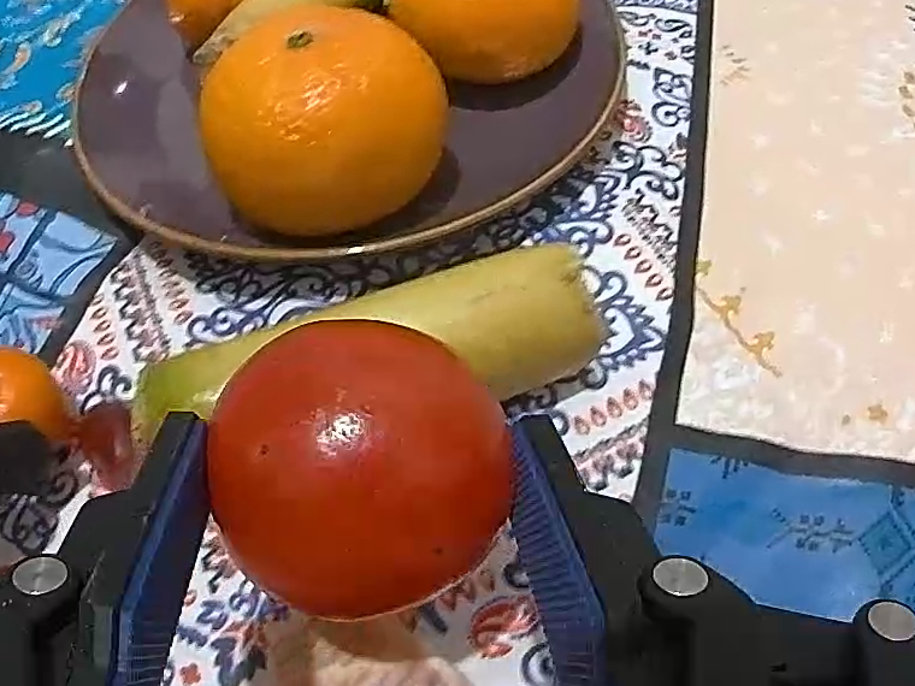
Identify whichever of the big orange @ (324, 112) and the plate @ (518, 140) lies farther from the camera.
The plate, it's more distant.
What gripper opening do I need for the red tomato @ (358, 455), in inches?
Around 1.8 inches across.
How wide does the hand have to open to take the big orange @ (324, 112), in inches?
Looks like 2.6 inches.
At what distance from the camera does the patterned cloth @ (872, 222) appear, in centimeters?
The camera is 19.6 centimeters from the patterned cloth @ (872, 222).
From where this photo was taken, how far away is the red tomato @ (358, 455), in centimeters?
Maybe 9.9 centimeters.
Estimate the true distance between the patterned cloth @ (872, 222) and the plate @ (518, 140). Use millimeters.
They're about 121 millimeters apart.
